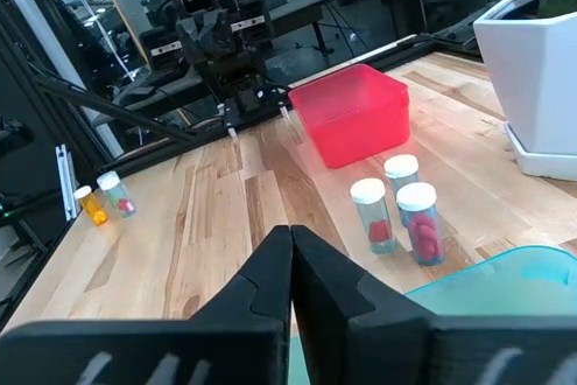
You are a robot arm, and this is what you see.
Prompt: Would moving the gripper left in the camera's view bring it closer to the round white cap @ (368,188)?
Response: no

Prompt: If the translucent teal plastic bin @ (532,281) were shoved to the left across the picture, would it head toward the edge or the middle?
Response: the middle

